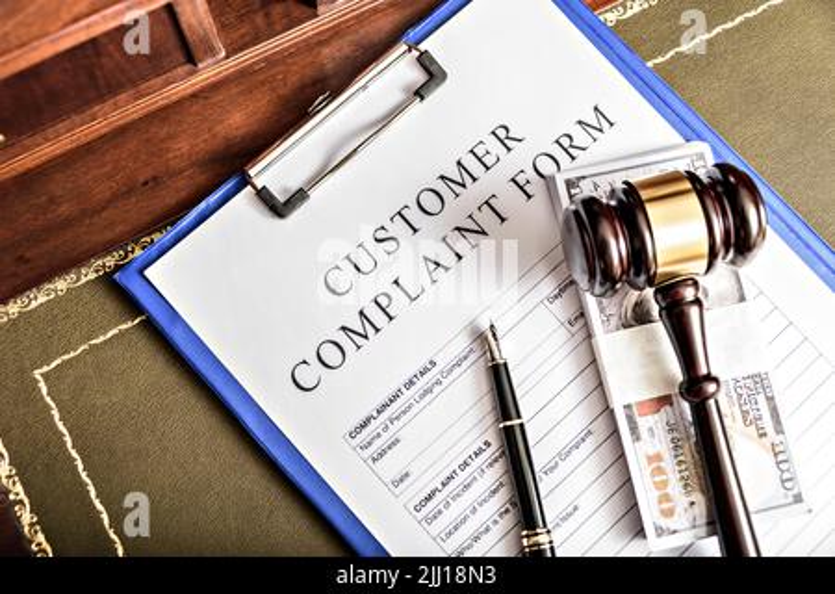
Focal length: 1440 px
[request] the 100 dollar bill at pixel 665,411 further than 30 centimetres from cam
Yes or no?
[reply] Yes.
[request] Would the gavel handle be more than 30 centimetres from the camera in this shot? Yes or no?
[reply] Yes.
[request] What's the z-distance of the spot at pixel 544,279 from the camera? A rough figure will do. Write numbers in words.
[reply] Fifty-eight centimetres.
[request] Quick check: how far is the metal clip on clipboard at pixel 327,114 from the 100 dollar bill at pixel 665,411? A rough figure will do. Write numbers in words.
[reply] Eighteen centimetres.
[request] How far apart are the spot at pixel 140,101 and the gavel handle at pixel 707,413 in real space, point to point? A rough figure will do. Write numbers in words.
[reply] Twenty-six centimetres.
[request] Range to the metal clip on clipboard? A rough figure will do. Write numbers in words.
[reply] Fifty-nine centimetres.
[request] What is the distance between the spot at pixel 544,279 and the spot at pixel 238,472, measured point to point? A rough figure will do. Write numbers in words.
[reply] Fifteen centimetres.
